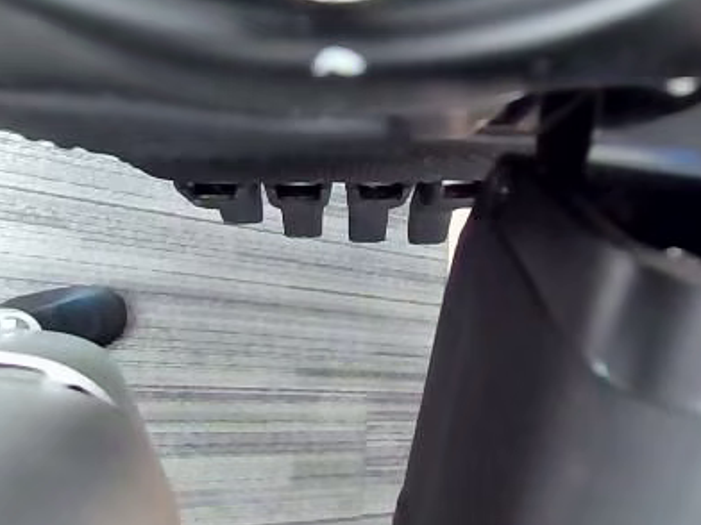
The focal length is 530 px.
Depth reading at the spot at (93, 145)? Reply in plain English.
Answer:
I'd estimate 7.1 cm.
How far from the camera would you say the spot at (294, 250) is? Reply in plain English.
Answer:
It's about 62.5 cm away.
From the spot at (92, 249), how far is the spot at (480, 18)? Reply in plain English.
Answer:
My estimate is 55.0 cm.
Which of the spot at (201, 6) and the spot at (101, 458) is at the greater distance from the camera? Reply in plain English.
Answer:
The spot at (101, 458), I'd say.
